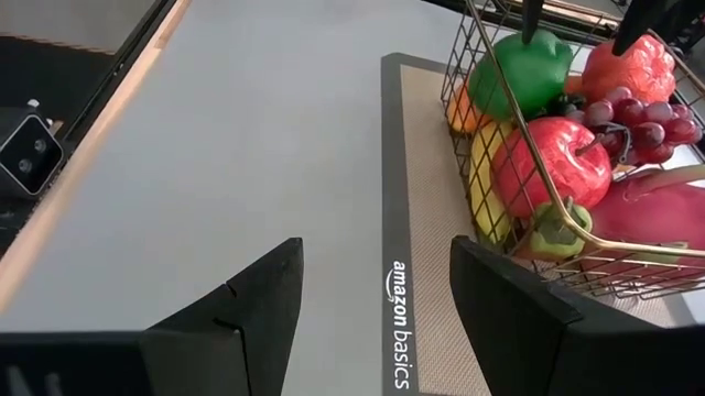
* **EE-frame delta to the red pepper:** Right by 0.235 metres, then up by 0.053 metres, then forward by 0.237 metres.
